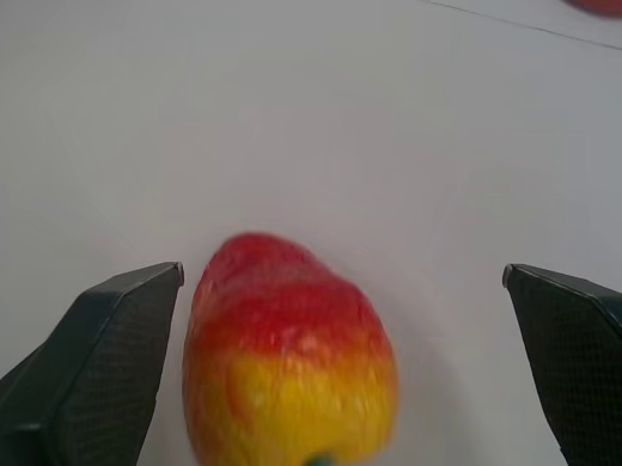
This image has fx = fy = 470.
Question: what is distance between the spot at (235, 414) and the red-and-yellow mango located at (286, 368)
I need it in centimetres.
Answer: 1.3 centimetres.

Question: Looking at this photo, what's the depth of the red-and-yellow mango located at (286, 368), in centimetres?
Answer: 9.1 centimetres.

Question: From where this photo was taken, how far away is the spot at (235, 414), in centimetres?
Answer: 8.9 centimetres.

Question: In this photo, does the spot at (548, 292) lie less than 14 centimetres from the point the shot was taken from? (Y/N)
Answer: Y.

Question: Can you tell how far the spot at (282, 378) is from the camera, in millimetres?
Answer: 90 millimetres.

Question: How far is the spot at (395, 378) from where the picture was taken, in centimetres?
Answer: 10.8 centimetres.

